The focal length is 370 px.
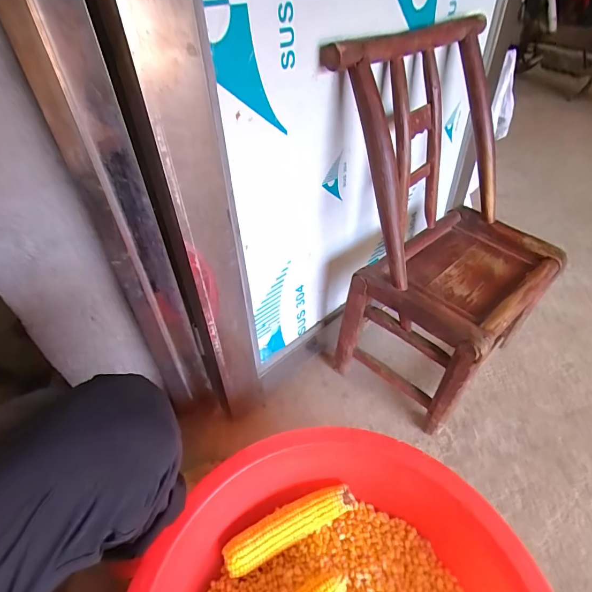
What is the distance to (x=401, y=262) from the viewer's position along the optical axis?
1.983 feet

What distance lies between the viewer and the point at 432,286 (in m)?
0.675

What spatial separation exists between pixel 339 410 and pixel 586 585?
468 millimetres

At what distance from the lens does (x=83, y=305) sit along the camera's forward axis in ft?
2.030

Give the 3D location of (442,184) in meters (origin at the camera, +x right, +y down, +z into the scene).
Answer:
(0.397, -0.302, 1.001)

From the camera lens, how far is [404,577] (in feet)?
1.880

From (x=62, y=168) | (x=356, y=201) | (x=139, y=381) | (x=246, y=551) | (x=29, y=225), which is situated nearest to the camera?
(x=139, y=381)

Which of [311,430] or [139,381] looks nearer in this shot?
[139,381]

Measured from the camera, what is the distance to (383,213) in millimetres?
572

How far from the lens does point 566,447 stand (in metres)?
0.732

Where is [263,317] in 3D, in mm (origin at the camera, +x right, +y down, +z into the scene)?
(-61, 39, 697)

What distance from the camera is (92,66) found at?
14.97 inches

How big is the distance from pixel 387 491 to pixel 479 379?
0.383 m

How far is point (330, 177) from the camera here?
634mm

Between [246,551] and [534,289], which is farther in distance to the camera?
[534,289]

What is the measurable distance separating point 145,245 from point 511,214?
1429mm

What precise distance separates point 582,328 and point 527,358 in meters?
0.193

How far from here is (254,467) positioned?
1.927 ft

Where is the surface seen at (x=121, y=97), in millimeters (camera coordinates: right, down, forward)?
(-192, -219, 408)

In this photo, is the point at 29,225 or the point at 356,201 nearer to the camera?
the point at 29,225

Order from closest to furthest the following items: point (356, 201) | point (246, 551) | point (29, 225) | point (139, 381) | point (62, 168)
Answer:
point (139, 381)
point (62, 168)
point (29, 225)
point (246, 551)
point (356, 201)

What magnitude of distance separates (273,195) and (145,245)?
0.204 meters

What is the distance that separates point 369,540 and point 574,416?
0.515m
